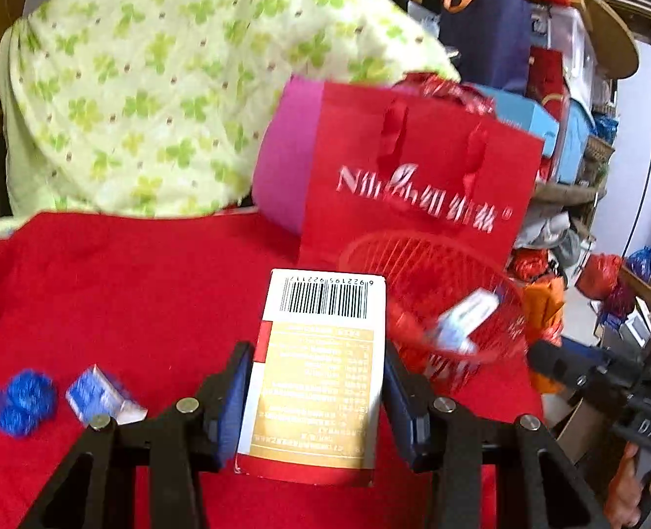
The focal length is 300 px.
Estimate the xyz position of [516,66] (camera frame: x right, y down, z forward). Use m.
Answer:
(0.518, -0.532, 0.554)

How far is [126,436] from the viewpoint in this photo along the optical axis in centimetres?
5.8

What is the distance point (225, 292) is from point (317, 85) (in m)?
0.506

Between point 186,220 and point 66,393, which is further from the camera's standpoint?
point 186,220

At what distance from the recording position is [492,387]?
360mm

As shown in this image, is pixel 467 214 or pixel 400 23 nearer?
pixel 467 214

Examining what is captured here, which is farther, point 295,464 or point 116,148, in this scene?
point 116,148

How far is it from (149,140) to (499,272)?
0.971 metres

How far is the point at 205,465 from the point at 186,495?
0.019 metres

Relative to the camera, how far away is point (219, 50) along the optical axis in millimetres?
765

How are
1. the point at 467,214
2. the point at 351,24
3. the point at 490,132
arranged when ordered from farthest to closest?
the point at 351,24
the point at 467,214
the point at 490,132

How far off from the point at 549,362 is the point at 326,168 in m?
0.401

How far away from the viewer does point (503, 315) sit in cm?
33.1

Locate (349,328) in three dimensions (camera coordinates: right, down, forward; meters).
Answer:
(0.008, 0.023, 0.106)

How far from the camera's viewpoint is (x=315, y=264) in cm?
52.0

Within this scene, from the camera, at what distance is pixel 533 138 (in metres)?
0.332

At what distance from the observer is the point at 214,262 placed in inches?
21.24

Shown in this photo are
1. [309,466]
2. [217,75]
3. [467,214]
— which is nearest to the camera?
[309,466]

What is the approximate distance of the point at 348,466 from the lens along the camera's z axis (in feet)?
0.262

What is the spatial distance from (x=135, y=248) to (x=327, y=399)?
61.2 cm

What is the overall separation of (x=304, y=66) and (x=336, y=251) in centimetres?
53.1

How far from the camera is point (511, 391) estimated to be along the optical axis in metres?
0.358

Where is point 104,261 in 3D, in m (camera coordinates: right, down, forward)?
(-0.451, -0.010, 0.496)
